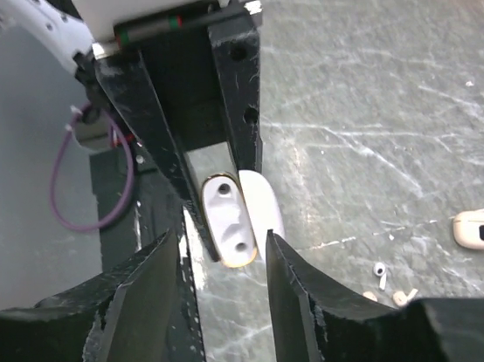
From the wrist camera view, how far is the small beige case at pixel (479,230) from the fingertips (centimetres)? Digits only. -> 38.3
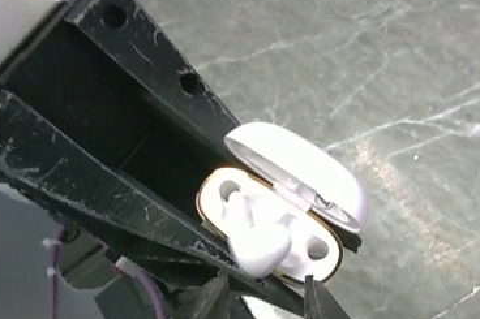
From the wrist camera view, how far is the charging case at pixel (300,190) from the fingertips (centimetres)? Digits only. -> 3.6
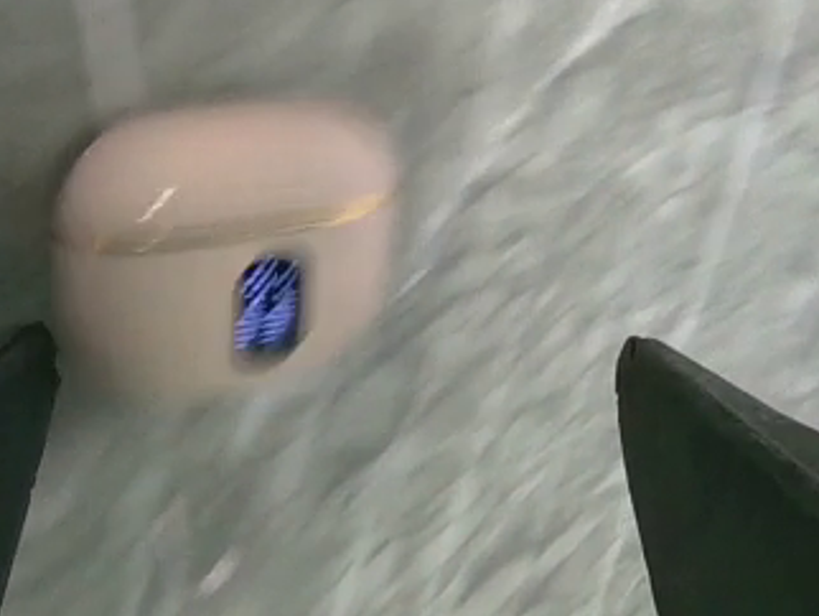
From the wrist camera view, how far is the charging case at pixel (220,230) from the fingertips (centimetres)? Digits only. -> 2.5
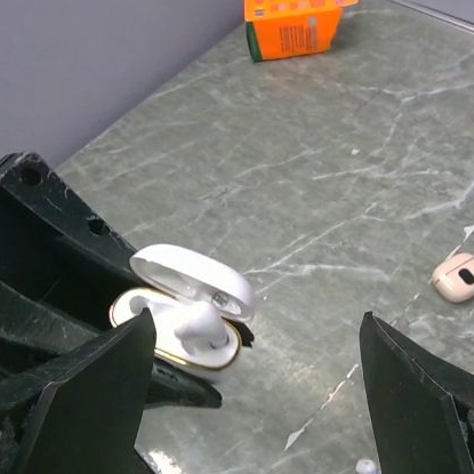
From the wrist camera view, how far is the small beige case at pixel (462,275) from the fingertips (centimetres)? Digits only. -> 36.8
